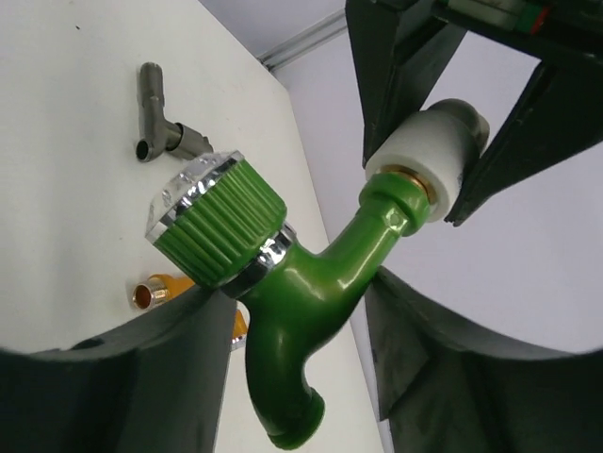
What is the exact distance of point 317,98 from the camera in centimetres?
73.2

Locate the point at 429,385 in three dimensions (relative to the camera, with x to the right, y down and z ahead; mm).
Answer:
(26, 31, 74)

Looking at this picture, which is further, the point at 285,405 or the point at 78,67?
the point at 78,67

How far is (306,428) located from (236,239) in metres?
0.067

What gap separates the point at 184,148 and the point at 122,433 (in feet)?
1.014

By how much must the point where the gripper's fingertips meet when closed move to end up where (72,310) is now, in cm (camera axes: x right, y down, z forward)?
(-13.7, 3.0, 6.9)

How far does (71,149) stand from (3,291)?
108 millimetres

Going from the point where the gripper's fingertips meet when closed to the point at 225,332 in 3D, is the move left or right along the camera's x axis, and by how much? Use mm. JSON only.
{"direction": "left", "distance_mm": 26}

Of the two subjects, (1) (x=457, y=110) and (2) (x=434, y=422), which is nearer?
(2) (x=434, y=422)

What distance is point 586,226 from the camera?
0.521 meters

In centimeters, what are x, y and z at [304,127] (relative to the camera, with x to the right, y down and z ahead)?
(0.5, -20.7, 73.9)

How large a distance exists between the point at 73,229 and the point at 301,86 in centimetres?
61.3

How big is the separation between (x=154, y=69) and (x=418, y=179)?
0.301 m

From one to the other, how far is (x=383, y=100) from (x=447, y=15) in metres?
0.037

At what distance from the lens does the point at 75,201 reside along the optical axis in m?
0.244

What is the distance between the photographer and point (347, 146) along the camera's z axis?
27.42 inches

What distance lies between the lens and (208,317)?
4.16 inches

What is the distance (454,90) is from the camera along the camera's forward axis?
0.617 meters

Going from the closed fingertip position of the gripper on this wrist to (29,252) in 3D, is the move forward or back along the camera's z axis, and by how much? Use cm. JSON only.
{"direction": "forward", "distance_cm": 5.8}

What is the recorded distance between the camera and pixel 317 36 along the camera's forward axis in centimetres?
72.5

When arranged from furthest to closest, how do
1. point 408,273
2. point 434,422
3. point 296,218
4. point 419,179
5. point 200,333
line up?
1. point 408,273
2. point 296,218
3. point 419,179
4. point 200,333
5. point 434,422

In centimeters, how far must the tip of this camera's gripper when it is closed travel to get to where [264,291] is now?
4.1

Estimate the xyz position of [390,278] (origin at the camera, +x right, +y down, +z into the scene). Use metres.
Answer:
(0.029, 0.016, 0.123)

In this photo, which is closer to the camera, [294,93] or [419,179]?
[419,179]

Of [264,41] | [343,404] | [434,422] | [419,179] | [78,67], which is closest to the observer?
[434,422]

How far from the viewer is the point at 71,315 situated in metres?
0.217

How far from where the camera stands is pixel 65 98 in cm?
26.1
